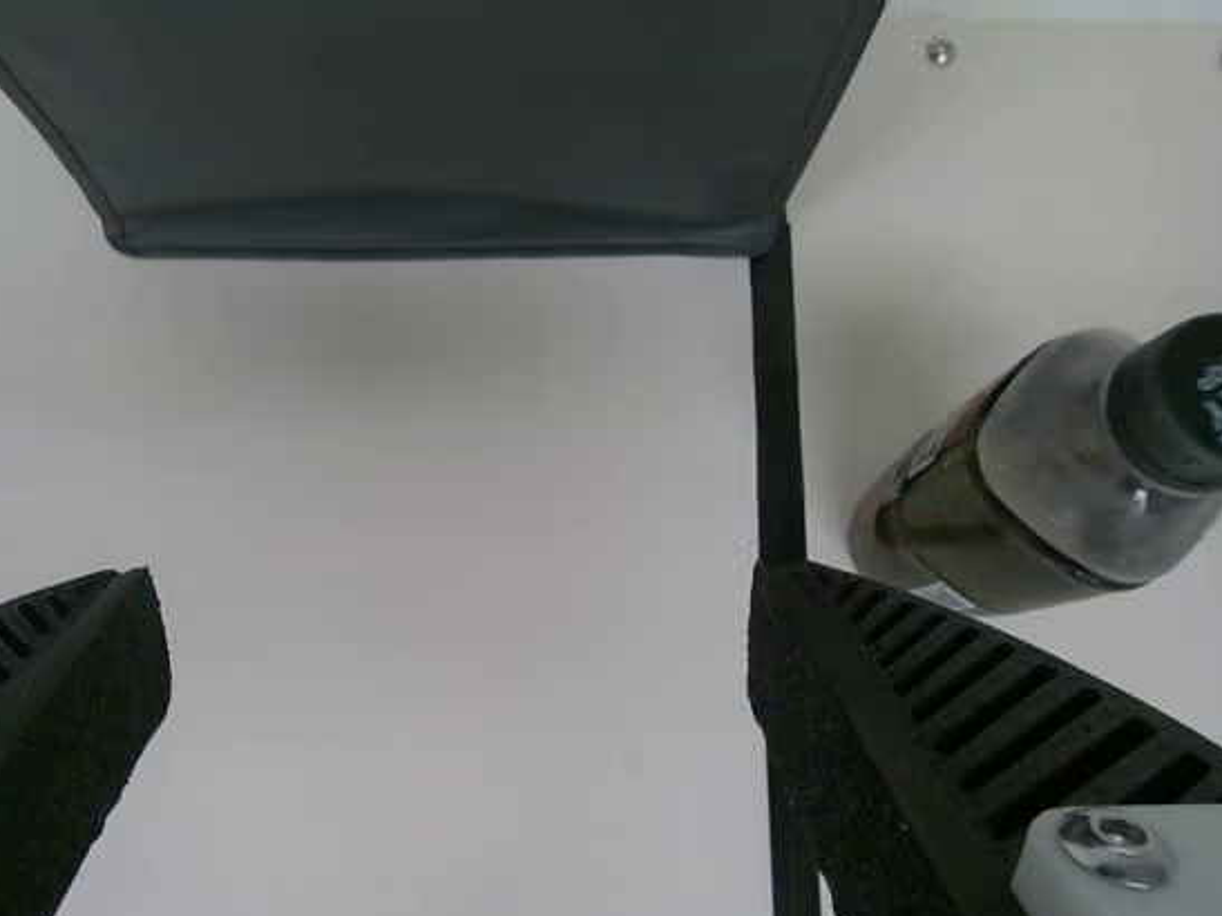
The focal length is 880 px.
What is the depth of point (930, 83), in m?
0.41
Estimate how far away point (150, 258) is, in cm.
39.1
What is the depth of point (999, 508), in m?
0.24
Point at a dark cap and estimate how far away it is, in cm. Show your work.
Position in the image: (1178, 403)
Endpoints: (1170, 329), (1170, 483)
Span in the image = 483 - 329 = 154 px
True span: about 3.6 cm
Depth = focal length * true span / span in the image = 880 * 3.6 / 154 = 20.6 cm
